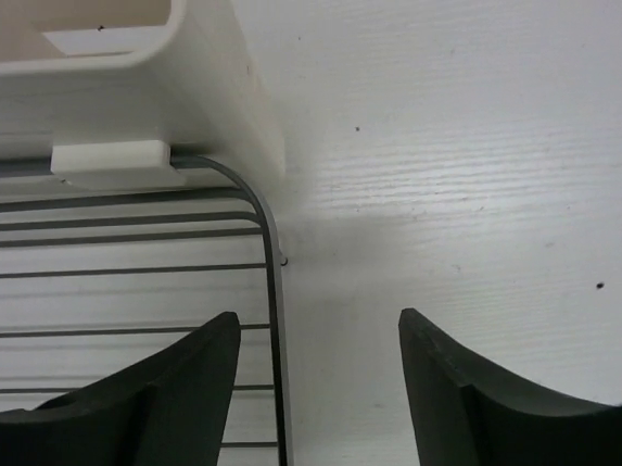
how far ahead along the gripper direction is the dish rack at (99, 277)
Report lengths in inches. About 2.6 in
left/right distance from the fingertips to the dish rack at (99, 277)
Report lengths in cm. 12.5 cm left
